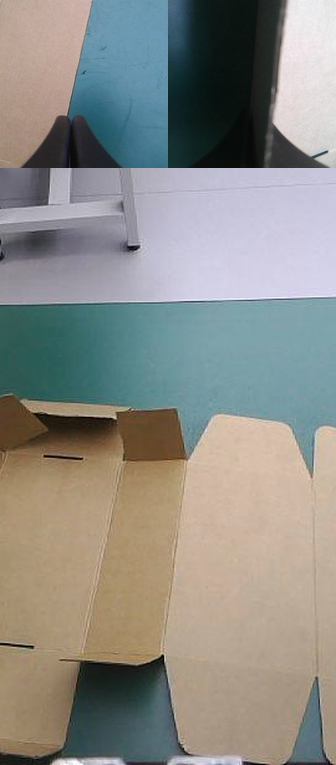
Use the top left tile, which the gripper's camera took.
1. Can you tell how far the box located at (6, 33) is from the camera?
1. 17 cm 2. 11 cm 3. 27 cm
3
2. Compute the depth of point (73, 83) in camera coordinates.
1. 18 cm 2. 26 cm
2
3. Who's farther from the camera here, point (68, 24) or point (71, 163)?
1. point (68, 24) 2. point (71, 163)
1
4. Pick the farther one: point (46, 147) or point (120, 126).
1. point (46, 147) 2. point (120, 126)
2
5. How far away does point (155, 21) sit from the point where this was shot?
1. 40 cm 2. 18 cm 3. 12 cm 4. 27 cm
4
6. What distance separates point (131, 83) from the camera?
1. 15 cm 2. 26 cm
2
